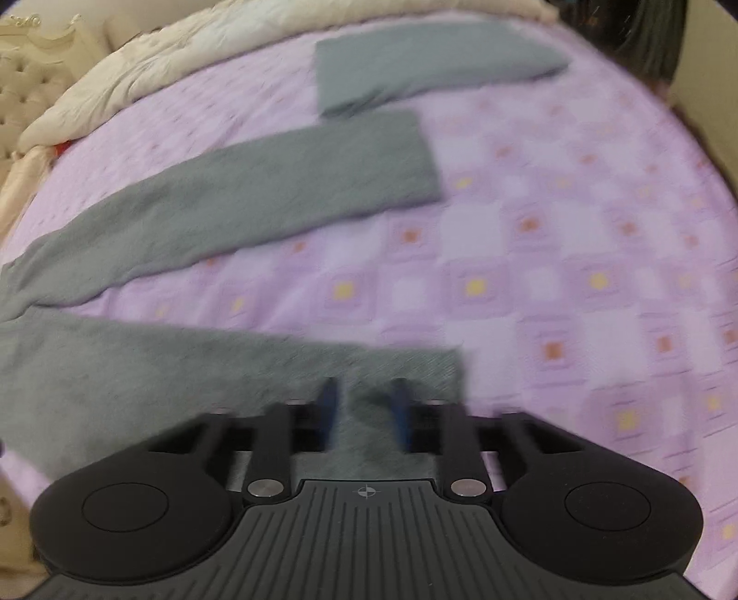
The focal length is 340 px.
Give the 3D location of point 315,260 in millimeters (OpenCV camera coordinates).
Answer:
(-28, -32, 191)

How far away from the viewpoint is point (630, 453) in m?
0.104

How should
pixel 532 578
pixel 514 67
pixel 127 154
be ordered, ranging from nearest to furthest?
pixel 532 578, pixel 514 67, pixel 127 154

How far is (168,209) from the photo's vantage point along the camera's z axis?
0.252 meters

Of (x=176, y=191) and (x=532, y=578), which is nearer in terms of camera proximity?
(x=532, y=578)

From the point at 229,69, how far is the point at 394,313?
0.556m

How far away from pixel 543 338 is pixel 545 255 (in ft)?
0.153

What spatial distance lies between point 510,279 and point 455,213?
5.2 centimetres

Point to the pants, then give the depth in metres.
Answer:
(286, 194), 0.219 metres

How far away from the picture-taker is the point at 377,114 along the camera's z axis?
0.789 feet

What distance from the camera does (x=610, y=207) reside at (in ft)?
0.535

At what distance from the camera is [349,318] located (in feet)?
0.550

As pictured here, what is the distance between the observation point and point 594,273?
0.480ft

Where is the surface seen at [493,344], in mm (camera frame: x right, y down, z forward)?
(56, 12, 143)

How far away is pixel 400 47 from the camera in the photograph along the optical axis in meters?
0.296

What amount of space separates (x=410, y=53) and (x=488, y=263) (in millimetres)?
283

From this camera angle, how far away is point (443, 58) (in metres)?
0.272

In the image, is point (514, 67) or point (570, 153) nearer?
point (570, 153)

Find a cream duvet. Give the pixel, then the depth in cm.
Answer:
(152, 79), 56.5 cm
